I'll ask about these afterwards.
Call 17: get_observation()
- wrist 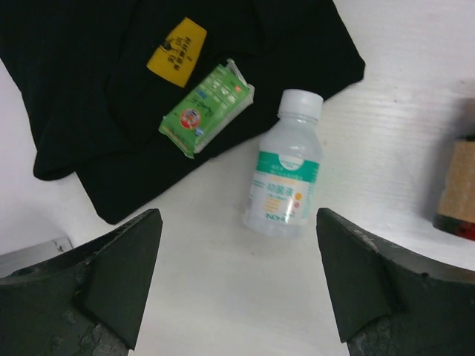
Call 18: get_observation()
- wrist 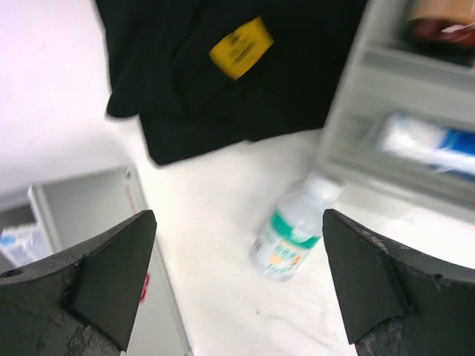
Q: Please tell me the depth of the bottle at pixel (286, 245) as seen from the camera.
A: 23.5 cm
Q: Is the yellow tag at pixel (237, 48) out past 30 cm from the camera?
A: no
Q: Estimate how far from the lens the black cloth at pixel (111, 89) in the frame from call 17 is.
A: 22.2 cm
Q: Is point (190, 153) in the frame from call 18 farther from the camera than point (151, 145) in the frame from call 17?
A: yes
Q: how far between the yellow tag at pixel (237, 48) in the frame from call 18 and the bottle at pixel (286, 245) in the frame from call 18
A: 16.0 cm
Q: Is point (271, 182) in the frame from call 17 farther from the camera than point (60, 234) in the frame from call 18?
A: no
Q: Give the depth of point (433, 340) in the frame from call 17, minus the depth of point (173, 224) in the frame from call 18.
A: -26.5 cm
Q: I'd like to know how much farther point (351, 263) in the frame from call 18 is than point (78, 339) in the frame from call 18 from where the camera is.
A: 3.2 cm
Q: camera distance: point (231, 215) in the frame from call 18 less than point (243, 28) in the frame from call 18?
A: no
